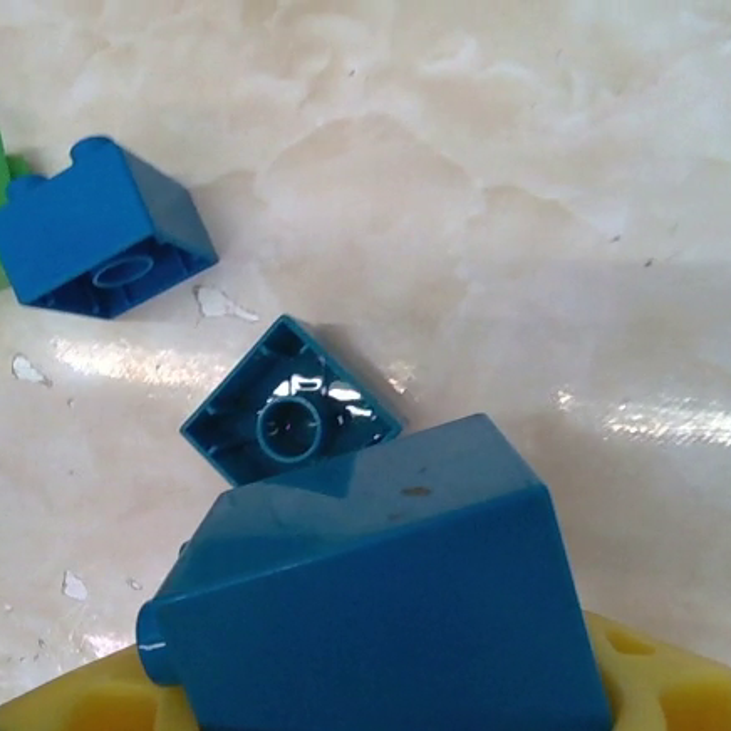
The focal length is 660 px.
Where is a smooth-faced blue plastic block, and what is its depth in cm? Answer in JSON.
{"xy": [373, 644], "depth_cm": 6.4}
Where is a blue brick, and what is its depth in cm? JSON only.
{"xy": [290, 409], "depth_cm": 13.4}
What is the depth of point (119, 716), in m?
0.068
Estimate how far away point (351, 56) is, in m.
0.144
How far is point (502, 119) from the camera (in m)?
0.139
